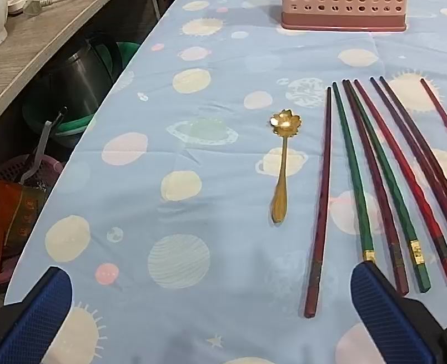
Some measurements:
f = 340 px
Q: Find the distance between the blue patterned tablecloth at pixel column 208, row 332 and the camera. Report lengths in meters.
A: 0.215 meters
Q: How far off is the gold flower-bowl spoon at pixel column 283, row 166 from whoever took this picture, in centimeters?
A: 29.5 centimeters
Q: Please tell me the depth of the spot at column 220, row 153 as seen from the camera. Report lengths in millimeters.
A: 314 millimeters
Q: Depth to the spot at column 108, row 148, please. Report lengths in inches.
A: 13.5 inches
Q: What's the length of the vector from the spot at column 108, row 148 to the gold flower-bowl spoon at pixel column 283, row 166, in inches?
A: 7.1 inches
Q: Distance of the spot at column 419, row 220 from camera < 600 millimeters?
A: Yep
